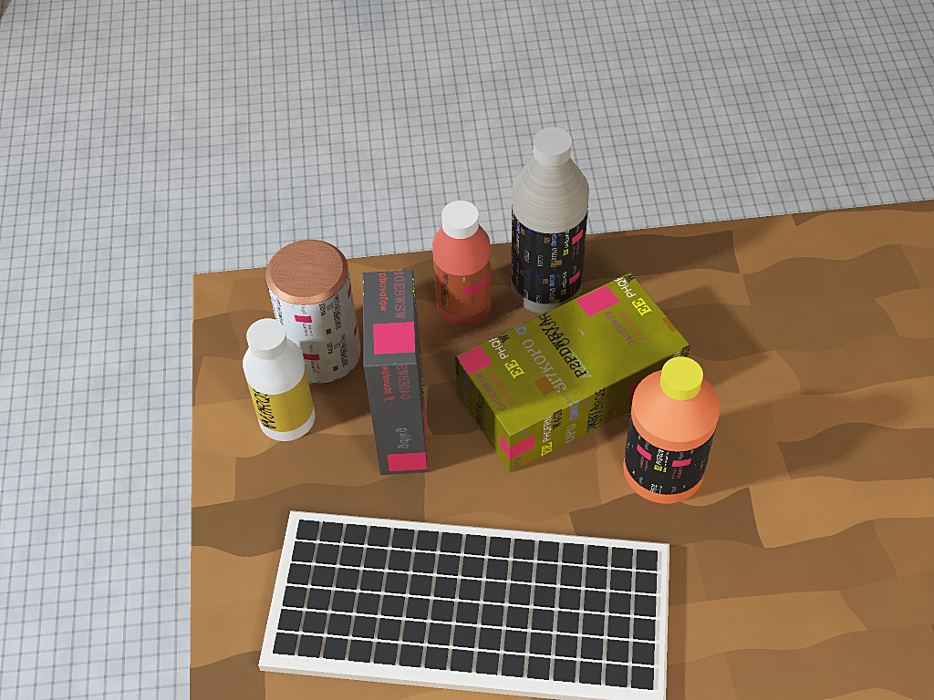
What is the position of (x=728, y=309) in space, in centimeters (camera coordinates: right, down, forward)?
(23.2, -3.6, 118.0)

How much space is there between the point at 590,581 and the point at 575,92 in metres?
1.79

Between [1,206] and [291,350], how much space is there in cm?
168.2

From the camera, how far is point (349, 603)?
101.1 centimetres

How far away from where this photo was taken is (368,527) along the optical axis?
105.1 cm

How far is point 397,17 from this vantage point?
280.2 cm

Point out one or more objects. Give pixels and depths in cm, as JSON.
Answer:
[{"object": "box", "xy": [394, 371], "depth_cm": 96.8}]

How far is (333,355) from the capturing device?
43.74 inches

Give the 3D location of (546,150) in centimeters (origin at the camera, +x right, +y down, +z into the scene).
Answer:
(6.2, -15.6, 104.0)

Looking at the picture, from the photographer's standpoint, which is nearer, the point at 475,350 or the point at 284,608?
the point at 284,608

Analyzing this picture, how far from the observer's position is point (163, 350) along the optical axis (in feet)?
7.64

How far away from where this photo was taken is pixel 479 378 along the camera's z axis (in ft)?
3.52

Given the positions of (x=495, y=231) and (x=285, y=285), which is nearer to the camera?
(x=285, y=285)

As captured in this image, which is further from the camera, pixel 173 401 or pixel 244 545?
pixel 173 401

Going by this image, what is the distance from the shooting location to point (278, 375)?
1.04 meters

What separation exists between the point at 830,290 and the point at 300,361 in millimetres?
481

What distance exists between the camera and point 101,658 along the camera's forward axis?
6.587ft

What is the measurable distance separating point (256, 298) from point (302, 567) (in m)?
0.28
